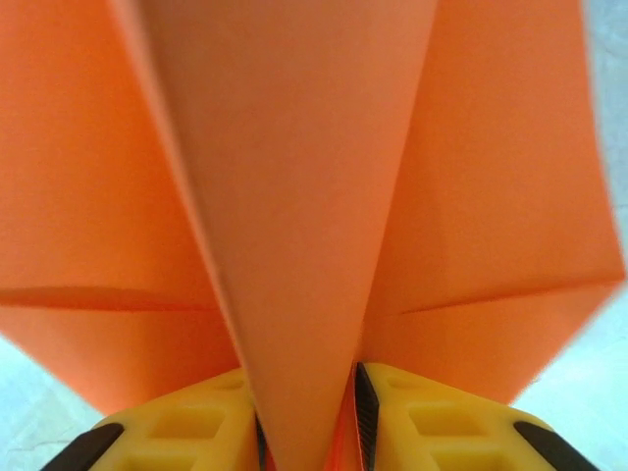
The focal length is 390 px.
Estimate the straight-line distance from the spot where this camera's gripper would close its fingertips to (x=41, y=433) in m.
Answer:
0.076

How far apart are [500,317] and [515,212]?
0.078ft

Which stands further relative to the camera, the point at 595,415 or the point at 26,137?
the point at 595,415

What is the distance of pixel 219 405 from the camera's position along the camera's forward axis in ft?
0.229

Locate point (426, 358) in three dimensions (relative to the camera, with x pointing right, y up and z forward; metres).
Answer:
(0.026, -0.027, 0.086)

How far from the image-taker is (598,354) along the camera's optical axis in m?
0.091

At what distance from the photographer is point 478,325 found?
85mm

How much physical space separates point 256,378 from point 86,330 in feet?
0.155

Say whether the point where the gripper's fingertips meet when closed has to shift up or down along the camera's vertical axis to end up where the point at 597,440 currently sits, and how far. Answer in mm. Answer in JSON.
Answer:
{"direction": "down", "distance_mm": 18}

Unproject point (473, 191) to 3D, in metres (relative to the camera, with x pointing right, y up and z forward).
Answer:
(0.033, 0.009, 0.078)

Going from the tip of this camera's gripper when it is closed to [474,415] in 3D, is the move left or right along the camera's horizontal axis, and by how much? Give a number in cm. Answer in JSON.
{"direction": "right", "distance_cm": 2.7}

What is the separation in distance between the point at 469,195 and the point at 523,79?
0.023m

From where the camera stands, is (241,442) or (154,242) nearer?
(241,442)

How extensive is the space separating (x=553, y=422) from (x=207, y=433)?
0.087 meters

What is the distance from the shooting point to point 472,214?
0.260 feet

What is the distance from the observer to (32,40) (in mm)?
69

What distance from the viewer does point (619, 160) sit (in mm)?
75

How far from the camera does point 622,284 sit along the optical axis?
0.279ft

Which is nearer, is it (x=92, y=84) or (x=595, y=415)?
(x=92, y=84)

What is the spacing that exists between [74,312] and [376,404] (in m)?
0.070

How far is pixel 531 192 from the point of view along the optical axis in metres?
0.078

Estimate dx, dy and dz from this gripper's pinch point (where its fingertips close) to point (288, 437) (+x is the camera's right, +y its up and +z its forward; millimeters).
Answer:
(-5, -3, -19)

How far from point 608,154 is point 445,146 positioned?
32 mm

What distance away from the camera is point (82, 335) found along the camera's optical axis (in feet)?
0.293

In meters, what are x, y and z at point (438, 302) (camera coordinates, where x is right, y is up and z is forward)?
(0.028, -0.014, 0.084)
